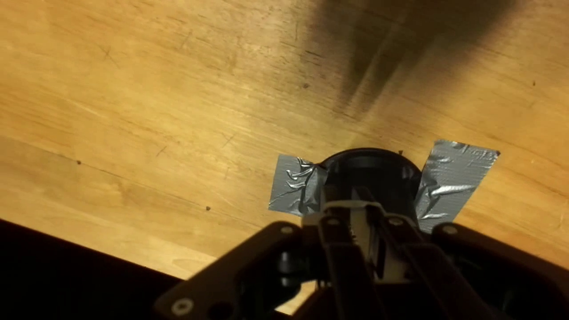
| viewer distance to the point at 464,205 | 282 mm |
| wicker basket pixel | No wicker basket in view |
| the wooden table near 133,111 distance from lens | 271 mm |
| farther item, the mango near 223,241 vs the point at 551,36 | Not in frame |
